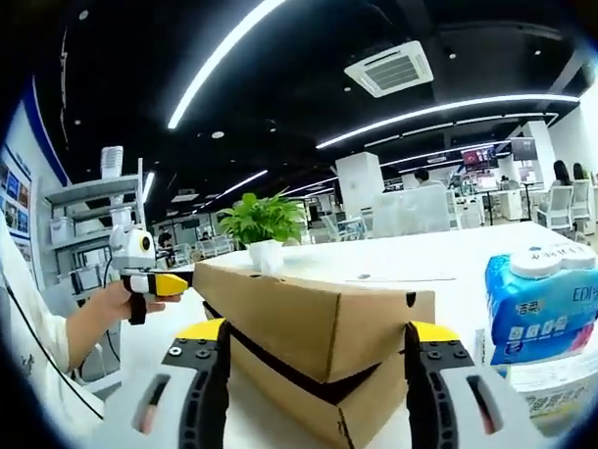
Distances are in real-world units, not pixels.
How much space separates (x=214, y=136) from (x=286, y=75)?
5.639 ft

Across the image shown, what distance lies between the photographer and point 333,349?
0.07 meters

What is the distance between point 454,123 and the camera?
11.152 feet

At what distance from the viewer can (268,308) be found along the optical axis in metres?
0.10

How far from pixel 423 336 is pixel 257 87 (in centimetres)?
300.2

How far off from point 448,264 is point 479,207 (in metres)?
2.17

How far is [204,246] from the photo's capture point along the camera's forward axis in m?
4.86

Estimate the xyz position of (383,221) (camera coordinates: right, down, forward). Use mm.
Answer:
(484, -22, 1113)

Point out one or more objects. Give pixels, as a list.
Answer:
- blue wipes pack (544, 302)

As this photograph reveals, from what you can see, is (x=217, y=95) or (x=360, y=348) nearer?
(x=360, y=348)

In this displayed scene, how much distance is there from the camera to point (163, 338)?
338 millimetres

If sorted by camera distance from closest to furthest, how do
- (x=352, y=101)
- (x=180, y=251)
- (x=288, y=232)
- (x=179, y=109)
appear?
1. (x=288, y=232)
2. (x=179, y=109)
3. (x=352, y=101)
4. (x=180, y=251)

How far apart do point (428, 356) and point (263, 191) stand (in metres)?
5.59

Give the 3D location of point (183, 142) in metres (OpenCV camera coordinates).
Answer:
(-2.051, -1.454, 3.040)

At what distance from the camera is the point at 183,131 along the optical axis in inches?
108.35

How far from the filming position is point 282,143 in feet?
13.40

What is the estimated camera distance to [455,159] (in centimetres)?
430.4

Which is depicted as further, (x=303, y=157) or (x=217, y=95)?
(x=303, y=157)
